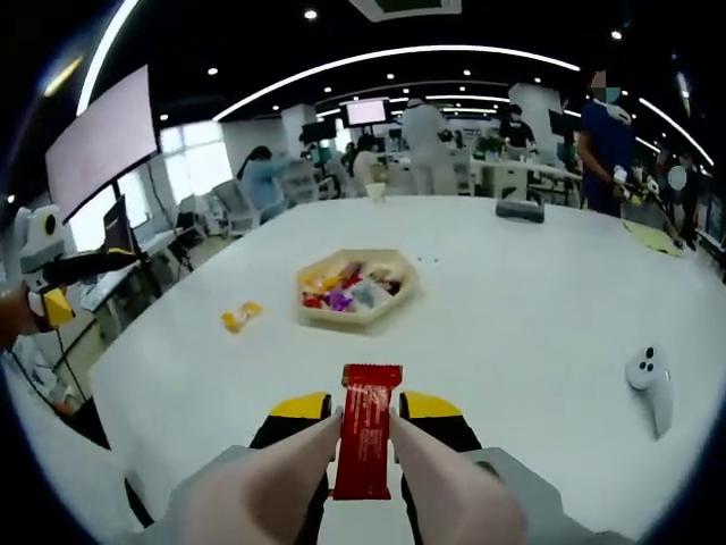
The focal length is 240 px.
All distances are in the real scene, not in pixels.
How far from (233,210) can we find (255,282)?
5.678 ft

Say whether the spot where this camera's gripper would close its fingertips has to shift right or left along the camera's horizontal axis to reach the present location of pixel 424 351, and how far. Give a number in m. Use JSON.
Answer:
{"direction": "right", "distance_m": 0.060}

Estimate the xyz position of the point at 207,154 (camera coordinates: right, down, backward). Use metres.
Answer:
(-3.551, -2.804, -3.914)

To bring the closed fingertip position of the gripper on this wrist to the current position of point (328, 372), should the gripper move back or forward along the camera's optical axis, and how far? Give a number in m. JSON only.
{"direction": "forward", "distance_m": 0.145}

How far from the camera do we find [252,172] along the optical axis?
5.692 ft

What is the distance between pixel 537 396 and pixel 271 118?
743.7 centimetres

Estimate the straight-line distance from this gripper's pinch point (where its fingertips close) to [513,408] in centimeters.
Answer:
17.2

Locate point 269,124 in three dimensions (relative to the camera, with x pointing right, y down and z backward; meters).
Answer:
(-2.701, -4.345, -5.218)

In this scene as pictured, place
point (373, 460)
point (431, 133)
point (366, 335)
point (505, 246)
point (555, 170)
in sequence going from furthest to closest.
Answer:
point (555, 170) > point (431, 133) > point (505, 246) > point (366, 335) > point (373, 460)

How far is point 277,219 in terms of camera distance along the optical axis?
37.81 inches

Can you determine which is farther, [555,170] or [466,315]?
[555,170]

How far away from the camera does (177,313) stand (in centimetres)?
43.0

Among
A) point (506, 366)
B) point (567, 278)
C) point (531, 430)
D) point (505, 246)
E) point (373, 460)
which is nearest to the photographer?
point (373, 460)

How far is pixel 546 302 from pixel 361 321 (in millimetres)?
299

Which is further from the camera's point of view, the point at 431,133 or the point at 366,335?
the point at 431,133

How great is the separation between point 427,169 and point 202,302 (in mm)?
2199

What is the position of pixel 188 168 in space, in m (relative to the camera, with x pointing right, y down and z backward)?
(-3.725, -2.357, -3.586)

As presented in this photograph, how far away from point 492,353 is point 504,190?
0.61 m

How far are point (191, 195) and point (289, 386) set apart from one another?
2832 mm

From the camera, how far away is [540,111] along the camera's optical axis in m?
3.11

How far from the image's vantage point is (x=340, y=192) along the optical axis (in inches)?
91.91

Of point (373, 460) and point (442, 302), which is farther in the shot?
point (442, 302)

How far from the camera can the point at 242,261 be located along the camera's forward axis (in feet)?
2.04

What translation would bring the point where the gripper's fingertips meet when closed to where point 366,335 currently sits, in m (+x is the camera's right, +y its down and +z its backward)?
(-0.011, 0.018, -0.194)

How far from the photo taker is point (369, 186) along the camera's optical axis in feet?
2.83

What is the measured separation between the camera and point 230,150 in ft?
14.59

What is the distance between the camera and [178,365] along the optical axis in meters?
0.29
